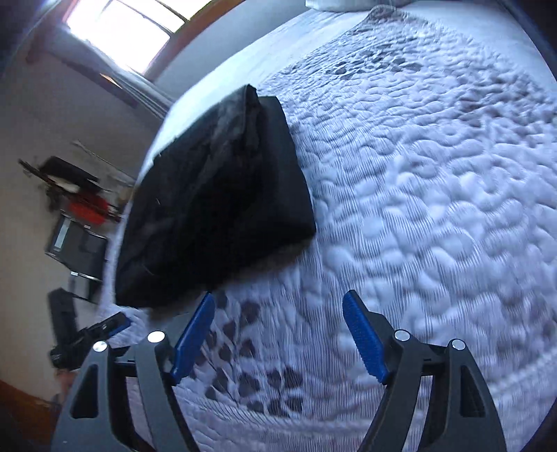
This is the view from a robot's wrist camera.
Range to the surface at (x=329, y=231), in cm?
16 centimetres
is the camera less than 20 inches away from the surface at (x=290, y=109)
yep
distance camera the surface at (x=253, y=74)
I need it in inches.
20 inches
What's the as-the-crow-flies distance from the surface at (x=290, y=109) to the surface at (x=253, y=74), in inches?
16 inches
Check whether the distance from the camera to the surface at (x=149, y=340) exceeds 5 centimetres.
yep
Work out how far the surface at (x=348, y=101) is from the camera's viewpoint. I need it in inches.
8 inches
